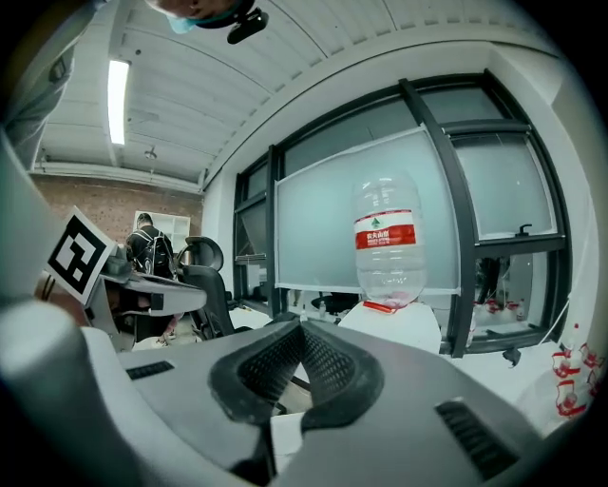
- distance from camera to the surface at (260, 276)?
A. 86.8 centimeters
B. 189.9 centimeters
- B. 189.9 centimeters
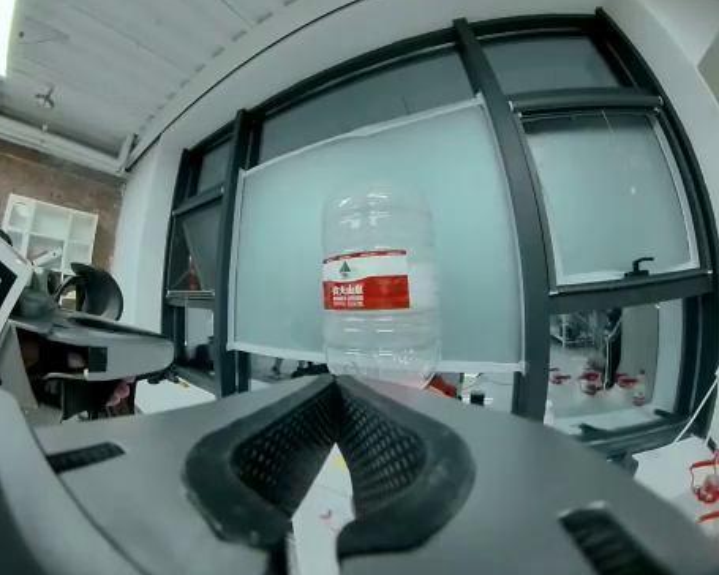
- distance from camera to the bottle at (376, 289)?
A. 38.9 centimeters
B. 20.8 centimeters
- A. 38.9 centimeters
